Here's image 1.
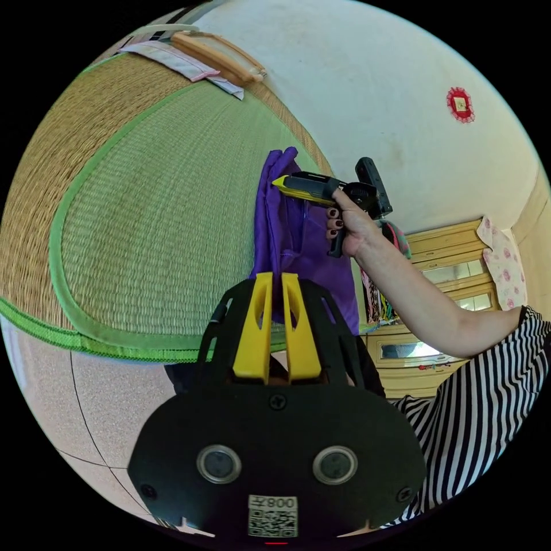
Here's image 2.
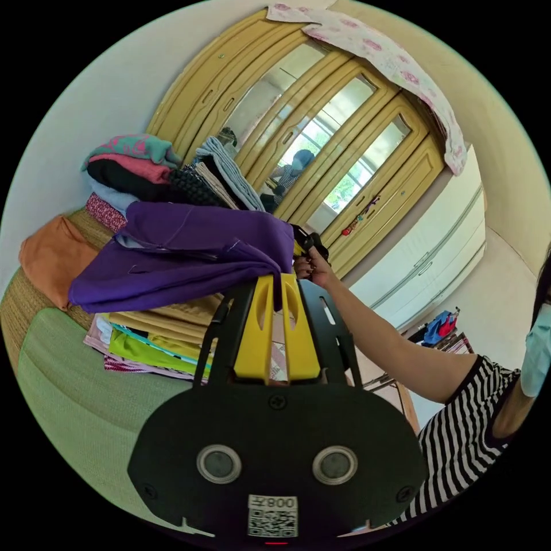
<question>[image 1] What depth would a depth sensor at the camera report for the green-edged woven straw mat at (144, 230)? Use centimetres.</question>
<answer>Close to 12.7 cm.</answer>
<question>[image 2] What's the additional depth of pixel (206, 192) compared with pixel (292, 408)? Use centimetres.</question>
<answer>Looks like 32.0 cm.</answer>
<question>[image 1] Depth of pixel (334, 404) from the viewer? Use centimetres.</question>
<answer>Roughly 4.5 cm from the viewpoint.</answer>
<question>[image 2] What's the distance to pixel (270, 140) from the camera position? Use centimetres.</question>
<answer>Around 70.7 cm.</answer>
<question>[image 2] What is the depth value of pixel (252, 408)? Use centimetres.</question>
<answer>That's 4.4 cm.</answer>
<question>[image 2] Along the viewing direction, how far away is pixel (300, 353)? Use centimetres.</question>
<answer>About 6.9 cm.</answer>
